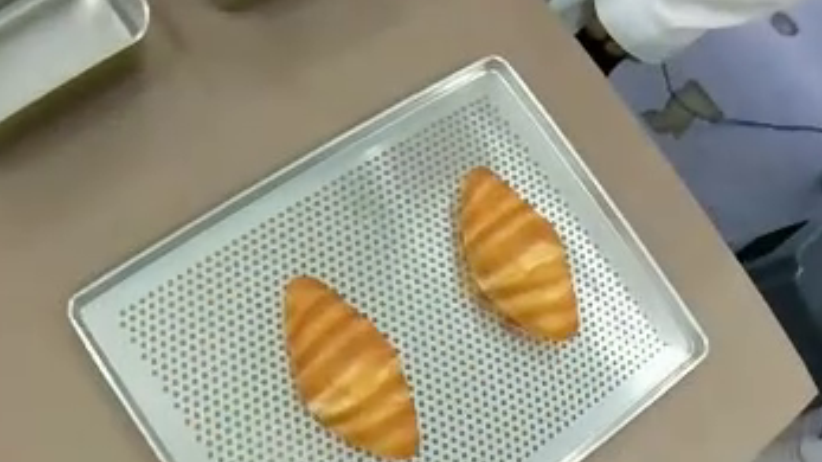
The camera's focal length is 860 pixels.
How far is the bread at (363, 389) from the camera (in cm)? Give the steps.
Real size ~ 13.0 cm
Edge pixels: (285, 311), (418, 444)
Apparent size = sqrt((418 - 285)**2 + (444 - 311)**2) = 188 px
Depth = focal length * real size / apparent size = 860 * 13.0 / 188 = 59.5 cm
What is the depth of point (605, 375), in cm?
66.0
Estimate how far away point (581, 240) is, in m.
0.680
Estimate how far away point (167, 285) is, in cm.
60.6
